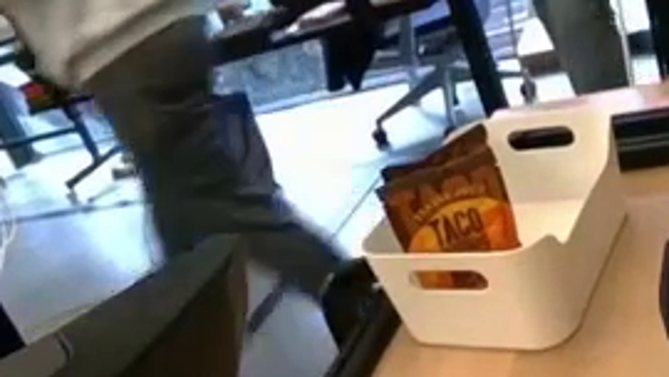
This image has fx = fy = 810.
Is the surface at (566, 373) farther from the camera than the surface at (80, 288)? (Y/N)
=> N
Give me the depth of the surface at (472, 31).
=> 2.30 m
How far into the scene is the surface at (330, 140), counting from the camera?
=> 3.52 m
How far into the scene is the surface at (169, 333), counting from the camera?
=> 0.08 m
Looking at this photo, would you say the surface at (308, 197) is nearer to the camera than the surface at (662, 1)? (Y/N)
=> N
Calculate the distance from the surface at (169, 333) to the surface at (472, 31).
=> 2.31 m
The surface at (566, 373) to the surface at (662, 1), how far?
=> 0.75 m
